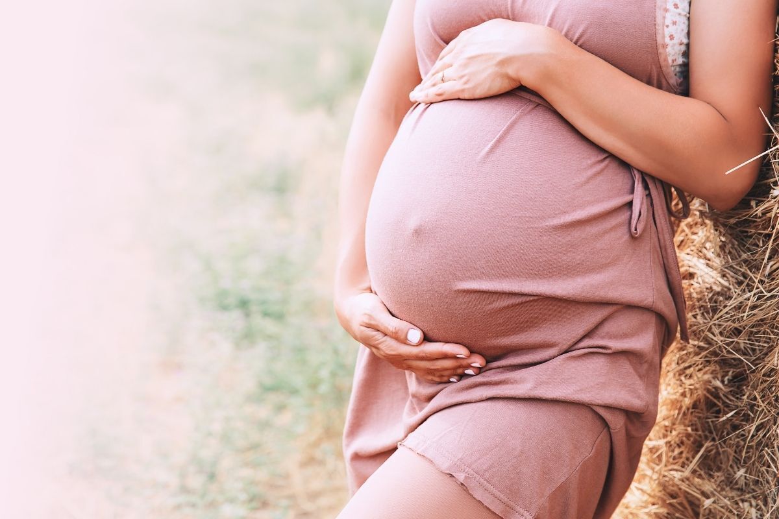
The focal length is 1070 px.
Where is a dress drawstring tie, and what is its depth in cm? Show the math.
Pixel: (663, 232)
Opposite edges: (644, 172), (688, 340)
Apparent size = sqrt((688 - 644)**2 + (340 - 172)**2) = 174 px
Physical size ~ 19.0 cm
Distance = focal length * physical size / apparent size = 1070 * 19.0 / 174 = 116.8 cm
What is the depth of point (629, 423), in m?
1.160
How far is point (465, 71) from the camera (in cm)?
120.0
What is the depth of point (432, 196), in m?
1.175
